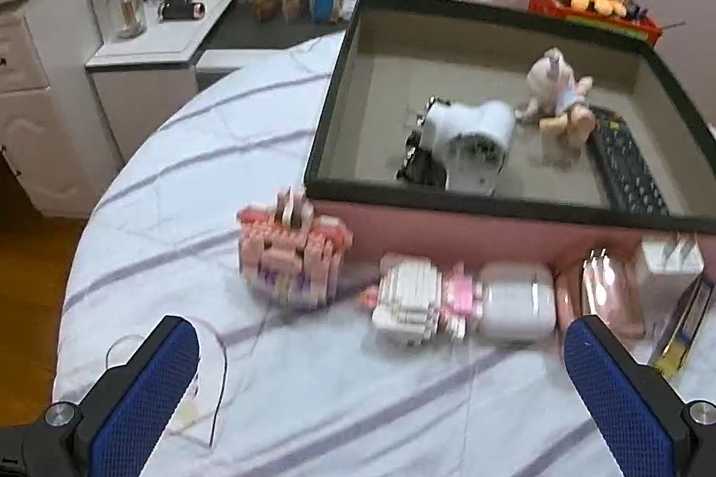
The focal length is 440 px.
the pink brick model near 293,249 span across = 5.0 cm
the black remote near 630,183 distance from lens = 27.2 cm
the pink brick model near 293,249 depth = 20.1 cm
